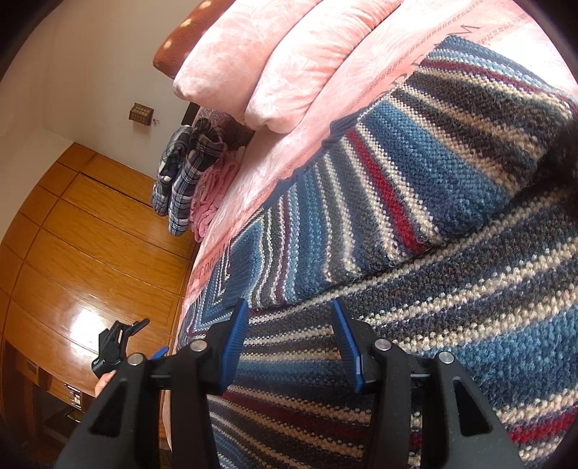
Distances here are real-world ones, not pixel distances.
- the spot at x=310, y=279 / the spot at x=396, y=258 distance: 6.7 cm
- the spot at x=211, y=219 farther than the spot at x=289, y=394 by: 85.1 cm
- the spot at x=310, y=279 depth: 15.5 cm
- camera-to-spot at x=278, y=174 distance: 38.7 cm
